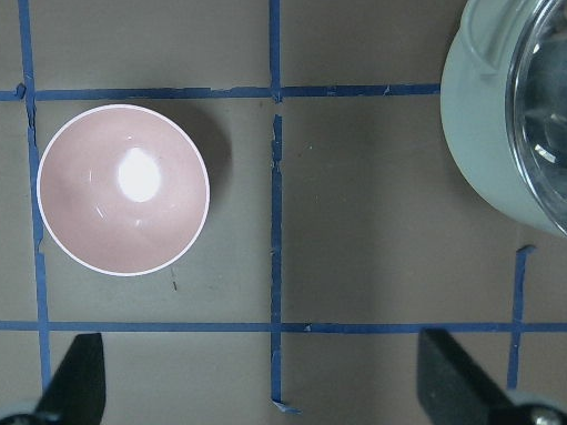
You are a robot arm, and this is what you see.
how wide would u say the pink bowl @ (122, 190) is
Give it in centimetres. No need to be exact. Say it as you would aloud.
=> fifteen centimetres
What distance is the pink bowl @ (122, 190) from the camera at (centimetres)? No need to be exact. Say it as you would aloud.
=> fifty centimetres
